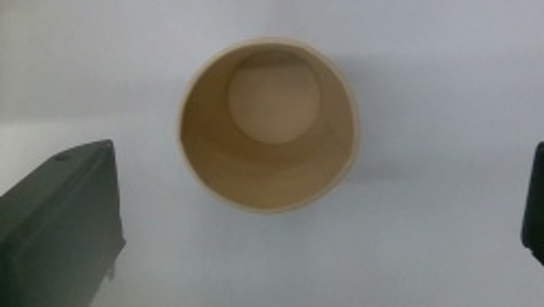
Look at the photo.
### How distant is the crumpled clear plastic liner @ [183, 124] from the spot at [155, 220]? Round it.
No crumpled clear plastic liner in view, so I can't say.

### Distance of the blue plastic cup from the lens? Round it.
This image doesn't seem to have a blue plastic cup in it.

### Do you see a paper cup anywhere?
yes

